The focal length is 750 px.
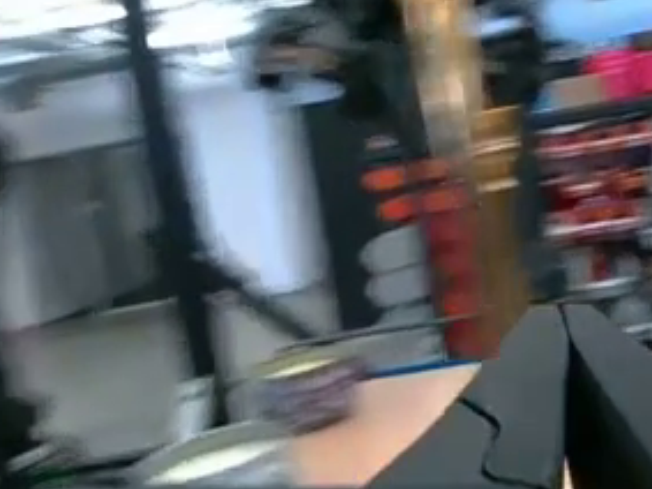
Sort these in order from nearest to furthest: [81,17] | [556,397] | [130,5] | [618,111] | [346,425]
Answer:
[556,397] < [346,425] < [130,5] < [618,111] < [81,17]

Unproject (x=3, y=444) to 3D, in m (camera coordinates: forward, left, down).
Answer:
(0.898, 0.338, 0.213)

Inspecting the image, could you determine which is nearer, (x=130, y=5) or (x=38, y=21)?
(x=130, y=5)

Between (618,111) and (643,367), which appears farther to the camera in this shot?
(618,111)

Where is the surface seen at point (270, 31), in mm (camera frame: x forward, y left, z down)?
(467, 32, -131)

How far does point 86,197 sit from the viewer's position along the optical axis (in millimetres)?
5752

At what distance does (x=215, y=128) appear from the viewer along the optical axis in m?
5.528

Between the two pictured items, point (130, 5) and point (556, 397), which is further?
point (130, 5)

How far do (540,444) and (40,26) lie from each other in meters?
6.001

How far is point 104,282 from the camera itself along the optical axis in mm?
5789

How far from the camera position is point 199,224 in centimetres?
82.3

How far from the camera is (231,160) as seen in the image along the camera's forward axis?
5535 mm

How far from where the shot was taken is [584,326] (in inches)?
3.61

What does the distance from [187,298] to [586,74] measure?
1.906 metres

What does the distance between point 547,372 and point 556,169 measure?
8.164ft

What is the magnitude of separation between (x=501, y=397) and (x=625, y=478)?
0.047 feet

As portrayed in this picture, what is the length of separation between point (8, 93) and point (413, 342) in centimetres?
393.5

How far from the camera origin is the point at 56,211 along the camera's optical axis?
5772 mm

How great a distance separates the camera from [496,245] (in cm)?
40.6

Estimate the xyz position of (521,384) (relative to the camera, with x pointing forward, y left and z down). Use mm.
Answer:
(76, -21, 15)

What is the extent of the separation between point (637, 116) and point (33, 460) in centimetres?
204.1

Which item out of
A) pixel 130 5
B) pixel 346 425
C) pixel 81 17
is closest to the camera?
pixel 346 425

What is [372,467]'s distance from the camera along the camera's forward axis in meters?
0.361
